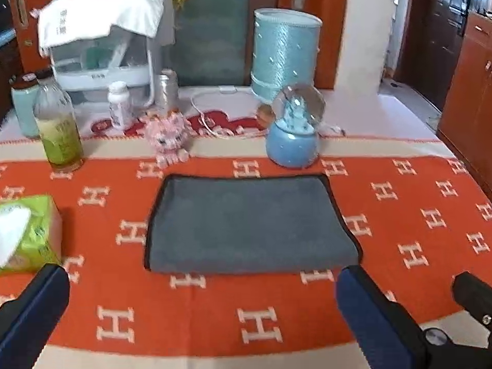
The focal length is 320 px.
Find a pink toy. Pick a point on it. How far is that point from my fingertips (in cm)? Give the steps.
Where the fingertips would meet: at (198, 260), depth: about 13.1 cm
Pink toy: at (168, 133), depth: about 55.8 cm
Ahead = object depth - fingertip depth = 55.8 - 13.1 = 42.7 cm
Right of the fingertips: about -5.4 cm
Down from the fingertips: about -11.2 cm
Distance = sqrt(ahead^2 + right^2 + down^2) = sqrt(42.7^2 + (-5.4)^2 + (-11.2)^2) = 44.5 cm
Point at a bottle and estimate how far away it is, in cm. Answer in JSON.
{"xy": [119, 93], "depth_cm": 64.5}
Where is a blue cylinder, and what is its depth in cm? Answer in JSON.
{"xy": [285, 45], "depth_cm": 55.2}
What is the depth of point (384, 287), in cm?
37.2
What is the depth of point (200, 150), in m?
0.623
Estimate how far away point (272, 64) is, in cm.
58.7
